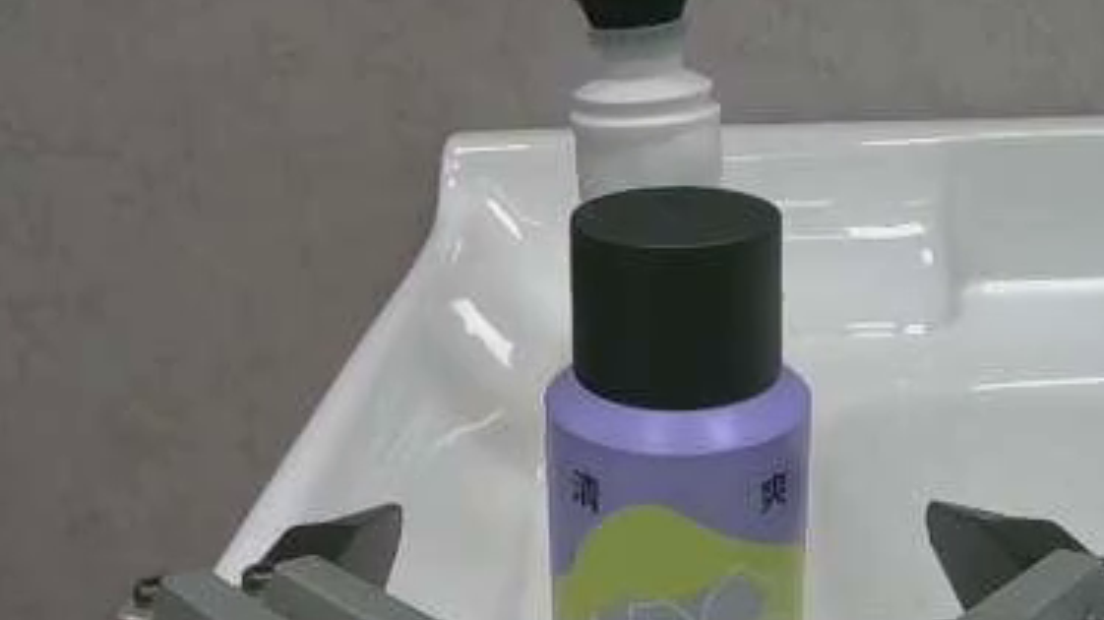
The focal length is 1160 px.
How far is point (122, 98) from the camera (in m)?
0.53
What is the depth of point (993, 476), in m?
0.42
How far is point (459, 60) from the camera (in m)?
0.52
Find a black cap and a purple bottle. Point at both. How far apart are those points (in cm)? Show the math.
Black cap: at (671, 261), depth ~ 17.5 cm
Purple bottle: at (677, 414), depth ~ 18.3 cm
Gap across the image ~ 2.4 cm
Depth gap = 18.3 - 17.5 = 0.8 cm
Distance = sqrt(gap across the image**2 + depth gap**2) = sqrt(2.4**2 + 0.8**2) = 2.5 cm
